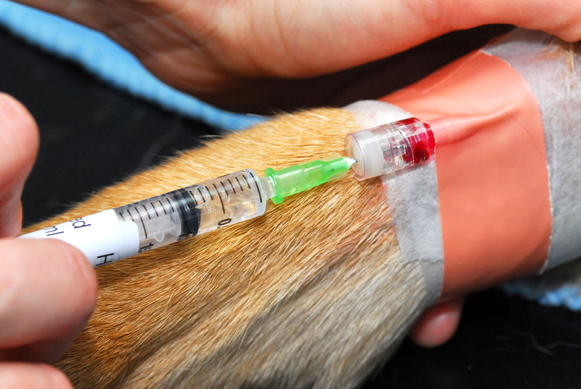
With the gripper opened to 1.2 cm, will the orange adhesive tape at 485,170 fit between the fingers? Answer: No
